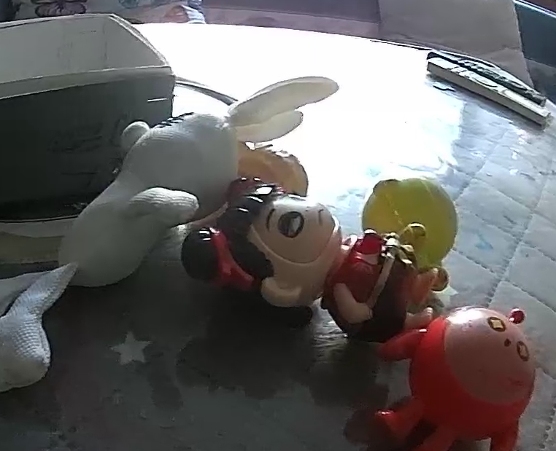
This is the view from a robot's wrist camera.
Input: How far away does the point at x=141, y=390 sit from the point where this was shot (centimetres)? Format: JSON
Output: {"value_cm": 18.9}
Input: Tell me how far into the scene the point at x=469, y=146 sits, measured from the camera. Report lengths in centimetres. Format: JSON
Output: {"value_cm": 45.7}
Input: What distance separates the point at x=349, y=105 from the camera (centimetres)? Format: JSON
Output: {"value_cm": 47.9}
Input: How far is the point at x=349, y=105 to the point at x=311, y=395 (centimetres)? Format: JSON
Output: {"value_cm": 33.2}
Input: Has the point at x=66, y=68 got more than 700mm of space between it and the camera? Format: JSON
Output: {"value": false}
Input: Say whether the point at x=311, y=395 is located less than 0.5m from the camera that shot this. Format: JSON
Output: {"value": true}
